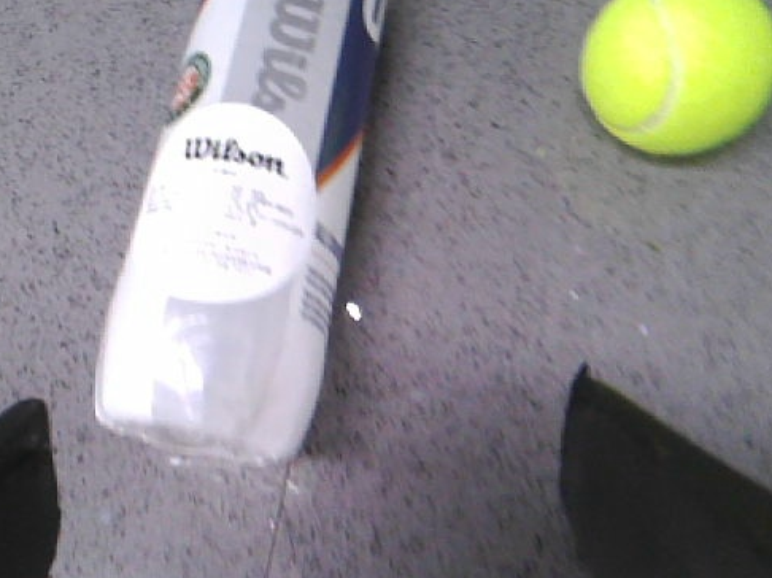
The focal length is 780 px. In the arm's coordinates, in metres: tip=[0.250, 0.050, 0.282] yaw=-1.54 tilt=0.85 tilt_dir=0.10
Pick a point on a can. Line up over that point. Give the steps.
Can: pixel (223, 302)
Going straight down, the gripper lands at: (359, 560)
Gap right in the picture ≈ -0.035 m
Gap up in the picture ≈ 0.067 m
Picture right, in the arm's axes = (cos(yaw), sin(yaw)) = (cos(-1.54), sin(-1.54)) = (0.031, -1.000)
Picture up, in the arm's axes = (-sin(yaw), cos(yaw)) = (1.000, 0.031)
Move = gap right × picture right + gap up × picture up = -0.035 × (0.031, -1.000) + 0.067 × (1.000, 0.031) = (0.066, 0.037) m
New position = tip + move = (0.250, 0.050) + (0.066, 0.037) = (0.316, 0.087) m
Distance to move = √(0.066² + 0.037²) = 0.076 m
Already lined up (within 0.02 m)? 0.076 ≥ 0.02, so no
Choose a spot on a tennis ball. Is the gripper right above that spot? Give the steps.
Tennis ball: pixel (682, 56)
Going straight down, the gripper lands at: (359, 560)
Gap right in the picture ≈ 0.123 m
Gap up in the picture ≈ 0.154 m
Picture right, in the arm's axes = (cos(yaw), sin(yaw)) = (cos(-1.54), sin(-1.54)) = (0.031, -1.000)
Picture up, in the arm's axes = (-sin(yaw), cos(yaw)) = (1.000, 0.031)
Move = gap right × picture right + gap up × picture up = 0.123 × (0.031, -1.000) + 0.154 × (1.000, 0.031) = (0.158, -0.118) m
New position = tip + move = (0.250, 0.050) + (0.158, -0.118) = (0.408, -0.068) m
Distance to move = √(0.158² + (-0.118)²) = 0.197 m
Lined up (within 0.02 m)? 0.197 ≥ 0.02, so no
